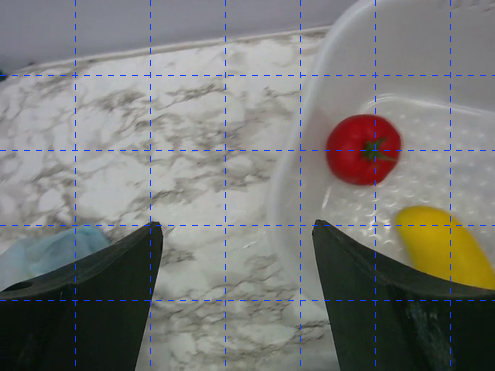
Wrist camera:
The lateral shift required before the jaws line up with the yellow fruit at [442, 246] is twenty centimetres right.
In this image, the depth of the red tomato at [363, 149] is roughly thirty-three centimetres.
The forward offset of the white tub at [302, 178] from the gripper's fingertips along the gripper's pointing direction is twelve centimetres.
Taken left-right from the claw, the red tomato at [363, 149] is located thirteen centimetres right.
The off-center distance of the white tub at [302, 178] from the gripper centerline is six centimetres right.
